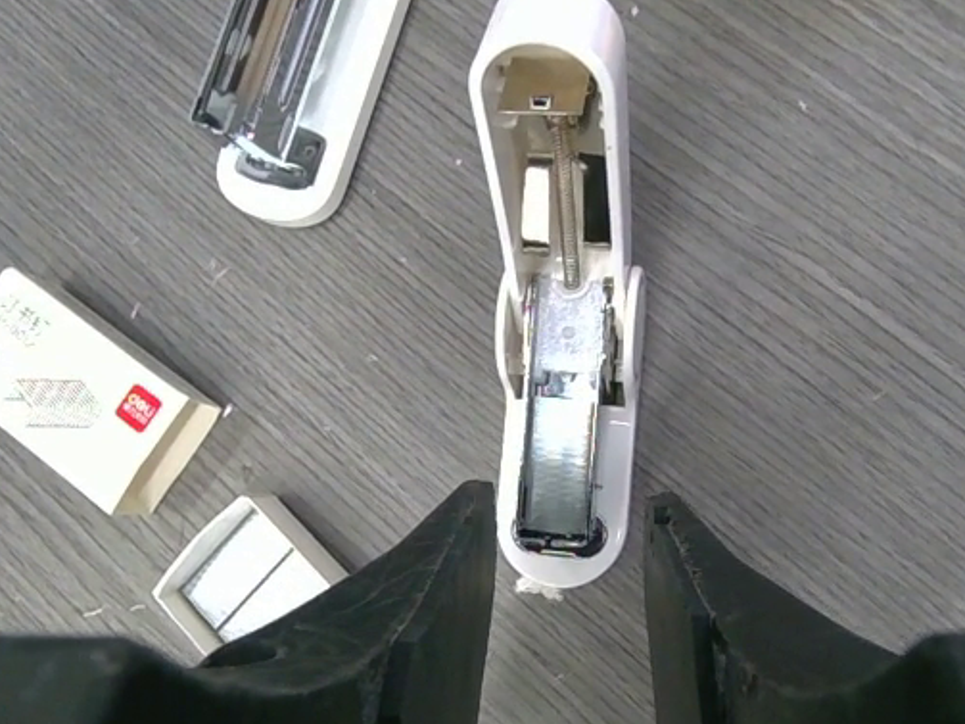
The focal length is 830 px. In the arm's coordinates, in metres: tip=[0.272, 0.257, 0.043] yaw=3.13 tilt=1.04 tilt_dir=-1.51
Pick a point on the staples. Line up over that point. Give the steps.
Staples: pixel (244, 571)
Spot straight below the gripper: (575, 512)
Error right in the picture: about -0.073 m
Error up in the picture: about -0.013 m
Picture right, in the arm's axes = (cos(yaw), sin(yaw)) = (cos(3.13), sin(3.13)) = (-1.000, 0.012)
Picture up, in the arm's axes = (-sin(yaw), cos(yaw)) = (-0.012, -1.000)
Move = error right * picture right + error up * picture up = -0.073 * (-1.000, 0.012) + (-0.013) * (-0.012, -1.000) = (0.073, 0.012) m
New position = tip + move = (0.272, 0.257) + (0.073, 0.012) = (0.345, 0.269) m
Distance to move = sqrt(0.073^2 + 0.012^2) = 0.074 m
Lined up already (within 0.02 m)? 0.074 >= 0.02, so no
